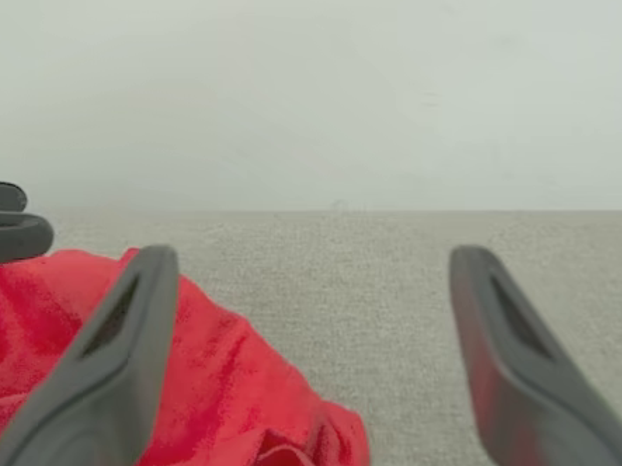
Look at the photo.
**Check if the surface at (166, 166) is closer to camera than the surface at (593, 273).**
no

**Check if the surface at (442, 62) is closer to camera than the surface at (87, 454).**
no

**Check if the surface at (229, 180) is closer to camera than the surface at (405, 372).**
no

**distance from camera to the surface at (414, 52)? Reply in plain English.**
59.3 cm or so.

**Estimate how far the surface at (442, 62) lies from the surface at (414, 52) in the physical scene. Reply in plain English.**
Looks like 2.6 cm.

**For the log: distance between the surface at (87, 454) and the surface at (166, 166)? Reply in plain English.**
About 59.1 cm, straight-line.

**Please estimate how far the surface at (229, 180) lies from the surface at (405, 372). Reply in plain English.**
About 39.0 cm.

